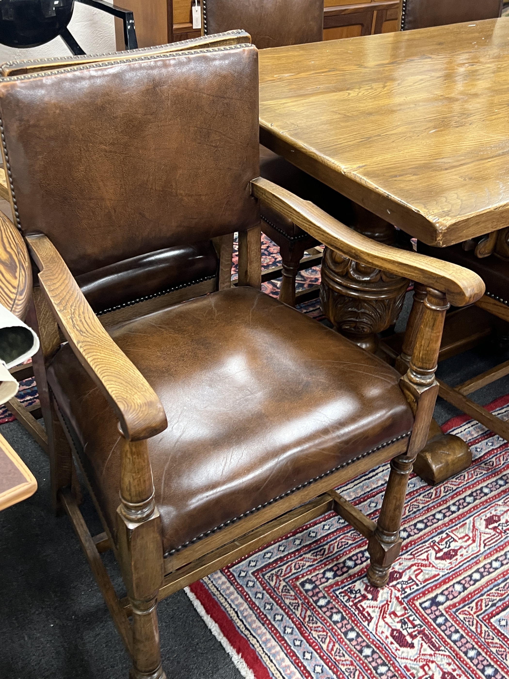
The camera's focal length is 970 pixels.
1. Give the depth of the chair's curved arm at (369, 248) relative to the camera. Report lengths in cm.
162.0 cm
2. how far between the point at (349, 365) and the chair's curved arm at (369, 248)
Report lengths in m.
0.201 m
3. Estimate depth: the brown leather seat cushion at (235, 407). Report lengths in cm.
156.6 cm
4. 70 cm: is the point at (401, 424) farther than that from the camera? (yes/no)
yes
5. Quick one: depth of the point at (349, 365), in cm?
165.9 cm
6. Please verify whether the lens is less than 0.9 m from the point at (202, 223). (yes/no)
no
